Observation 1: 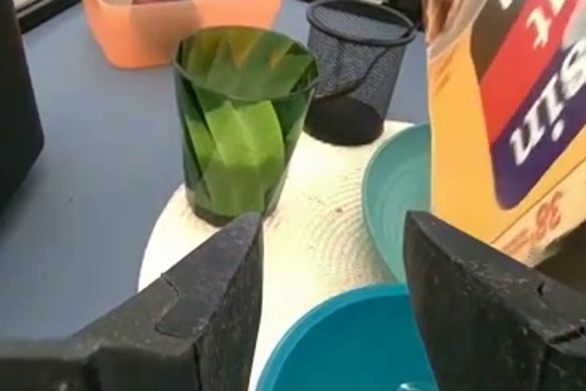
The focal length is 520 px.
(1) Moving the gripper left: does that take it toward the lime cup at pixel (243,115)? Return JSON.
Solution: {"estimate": true}
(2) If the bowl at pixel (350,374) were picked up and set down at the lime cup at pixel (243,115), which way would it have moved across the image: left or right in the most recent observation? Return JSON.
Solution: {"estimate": "left"}
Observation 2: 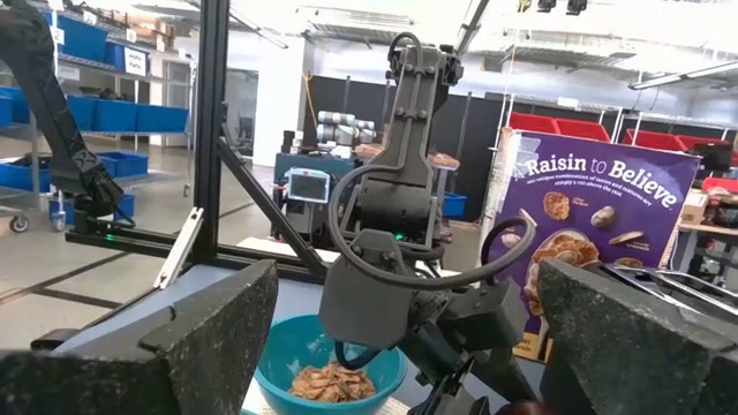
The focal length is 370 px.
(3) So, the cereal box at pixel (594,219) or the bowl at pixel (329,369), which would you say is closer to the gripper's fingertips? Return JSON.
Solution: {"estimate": "bowl"}
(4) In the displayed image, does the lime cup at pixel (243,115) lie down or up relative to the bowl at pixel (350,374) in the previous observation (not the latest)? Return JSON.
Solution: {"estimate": "up"}
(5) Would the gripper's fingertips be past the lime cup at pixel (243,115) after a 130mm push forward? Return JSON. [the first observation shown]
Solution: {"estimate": false}
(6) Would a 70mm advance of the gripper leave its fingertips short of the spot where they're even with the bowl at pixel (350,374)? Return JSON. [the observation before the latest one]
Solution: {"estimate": true}
